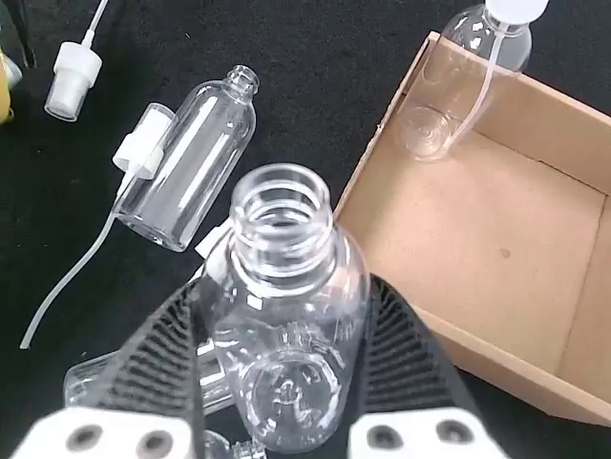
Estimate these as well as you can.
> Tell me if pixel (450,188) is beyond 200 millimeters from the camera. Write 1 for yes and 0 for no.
1
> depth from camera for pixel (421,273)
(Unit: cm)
24.9 centimeters
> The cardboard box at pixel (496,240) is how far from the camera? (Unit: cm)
26.0 centimeters
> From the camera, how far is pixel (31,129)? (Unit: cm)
25.7 centimeters
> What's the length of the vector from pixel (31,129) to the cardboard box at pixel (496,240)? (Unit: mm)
284 millimeters
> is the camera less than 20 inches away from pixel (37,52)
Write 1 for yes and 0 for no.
1
